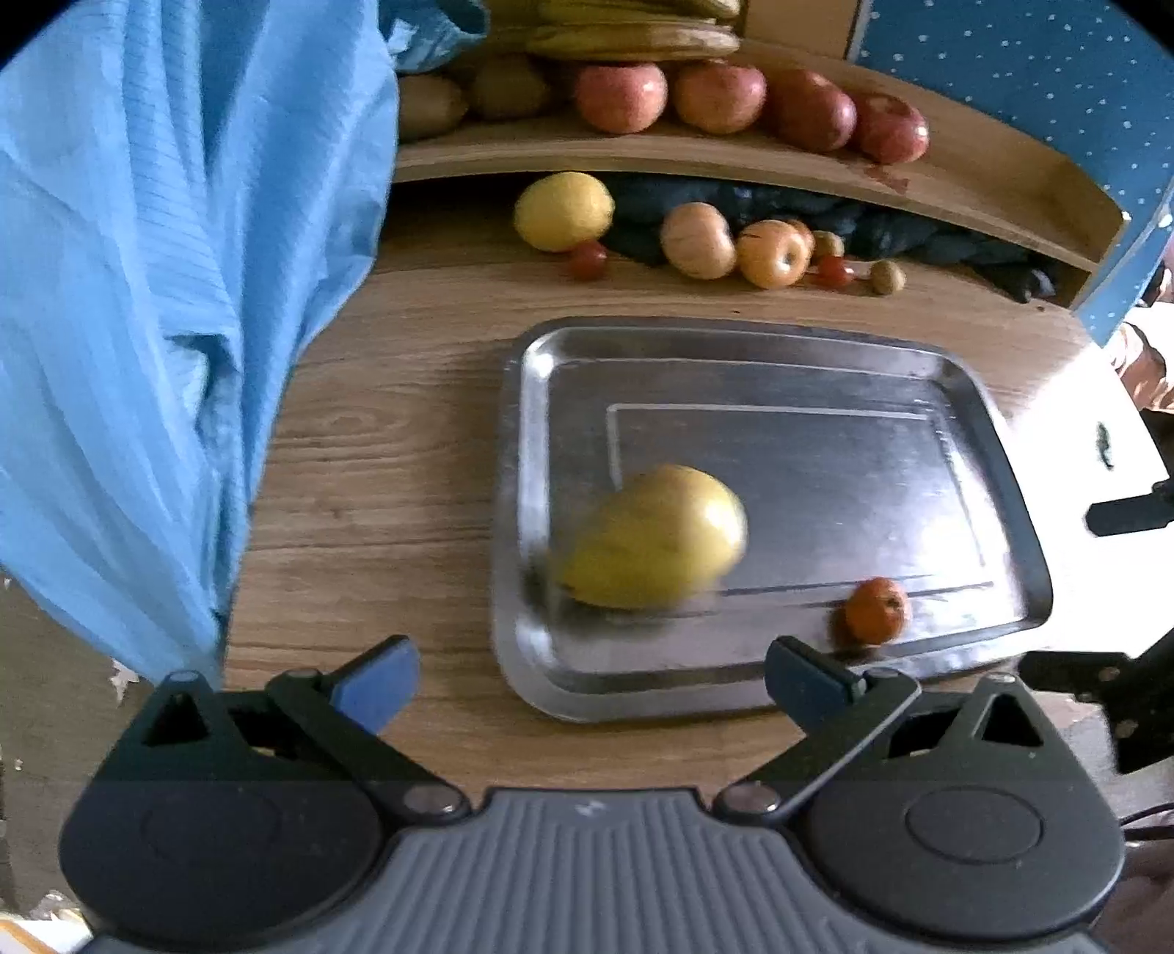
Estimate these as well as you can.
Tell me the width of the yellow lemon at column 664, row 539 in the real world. Roughly 49 mm.
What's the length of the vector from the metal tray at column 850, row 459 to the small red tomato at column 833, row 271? I'd say 152 mm.
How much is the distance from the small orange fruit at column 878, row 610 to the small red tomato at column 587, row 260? About 255 mm.
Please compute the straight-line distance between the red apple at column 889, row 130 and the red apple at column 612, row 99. roughly 214 mm
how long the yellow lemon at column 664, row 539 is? Approximately 70 mm.
